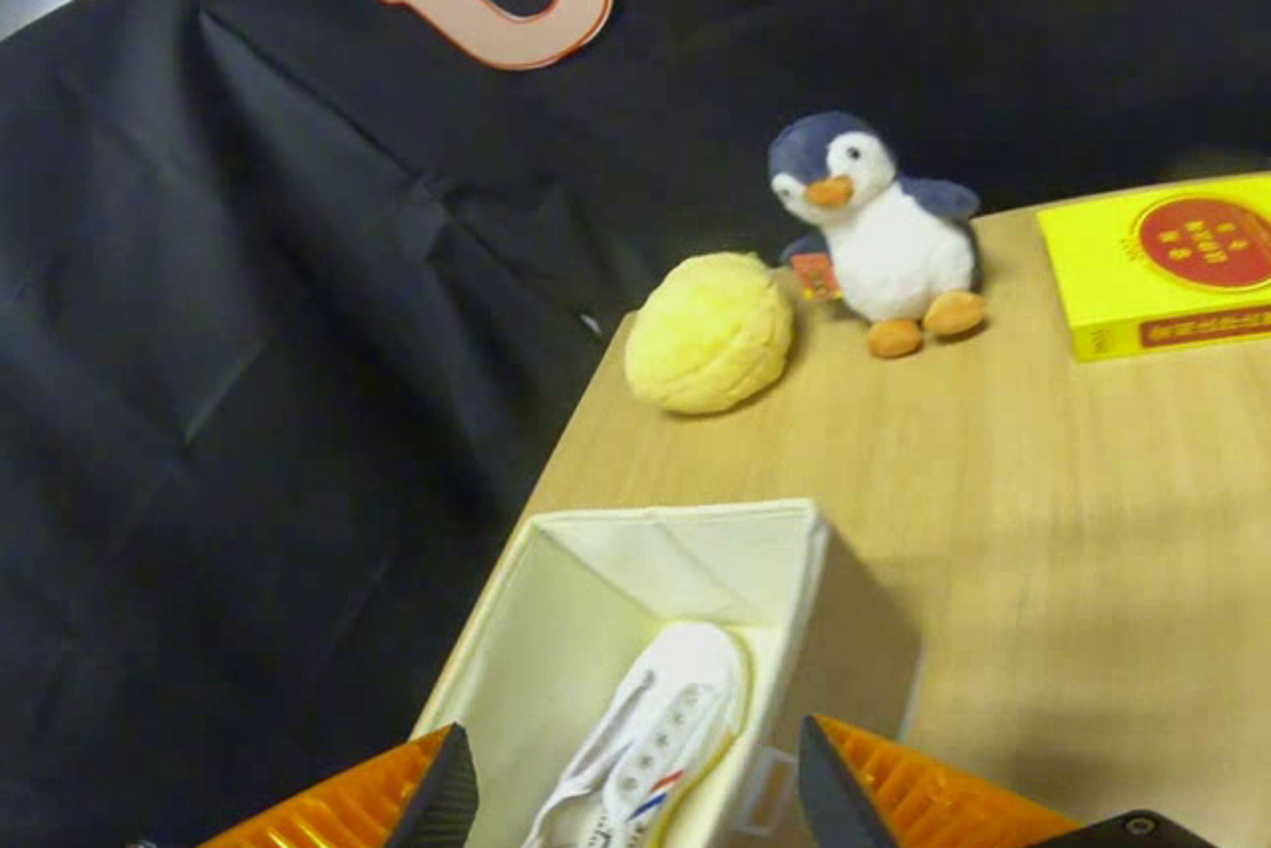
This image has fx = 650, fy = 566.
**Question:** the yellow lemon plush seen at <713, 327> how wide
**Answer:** In reality, the yellow lemon plush seen at <713, 327> is 5.3 inches wide.

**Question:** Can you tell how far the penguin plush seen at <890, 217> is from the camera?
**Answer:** In camera coordinates, the penguin plush seen at <890, 217> has a depth of 16.5 inches.

